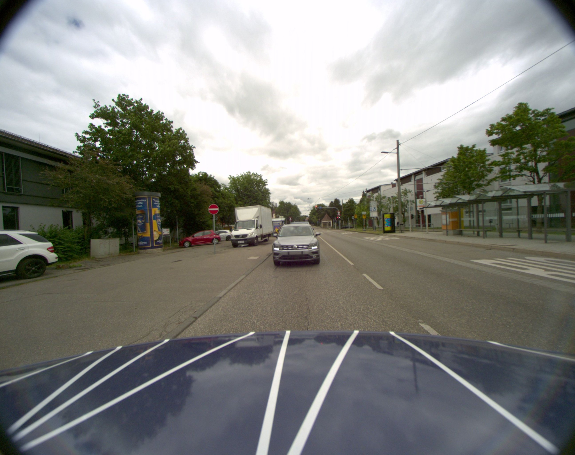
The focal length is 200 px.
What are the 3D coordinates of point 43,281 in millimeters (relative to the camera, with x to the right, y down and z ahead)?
(-9111, 1906, 7502)

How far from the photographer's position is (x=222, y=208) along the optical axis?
31512mm

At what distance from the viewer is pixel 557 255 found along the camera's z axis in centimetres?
723

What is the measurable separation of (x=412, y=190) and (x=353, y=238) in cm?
2485

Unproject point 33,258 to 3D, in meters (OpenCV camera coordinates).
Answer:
(-9.33, 1.04, 7.37)

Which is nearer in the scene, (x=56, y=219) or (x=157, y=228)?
(x=157, y=228)

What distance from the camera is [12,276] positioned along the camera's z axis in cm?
686

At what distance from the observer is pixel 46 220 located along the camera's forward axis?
14.4 m

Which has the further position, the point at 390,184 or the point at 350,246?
the point at 390,184

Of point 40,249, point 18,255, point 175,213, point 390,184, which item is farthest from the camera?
point 390,184

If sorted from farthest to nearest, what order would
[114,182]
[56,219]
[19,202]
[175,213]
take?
[175,213] > [56,219] > [19,202] > [114,182]

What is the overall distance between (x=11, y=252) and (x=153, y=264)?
426cm

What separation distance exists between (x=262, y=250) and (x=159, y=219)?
25.1 ft

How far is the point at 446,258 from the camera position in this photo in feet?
29.1

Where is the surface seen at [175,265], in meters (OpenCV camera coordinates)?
(-5.34, 1.68, 9.56)

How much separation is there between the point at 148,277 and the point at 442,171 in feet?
138

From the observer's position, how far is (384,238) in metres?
19.9

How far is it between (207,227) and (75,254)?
15.0m

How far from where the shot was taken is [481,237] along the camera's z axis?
44.5 ft

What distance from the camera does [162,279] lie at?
689cm

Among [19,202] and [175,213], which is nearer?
[19,202]

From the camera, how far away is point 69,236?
36.6 feet

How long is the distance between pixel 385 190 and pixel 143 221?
52.2m
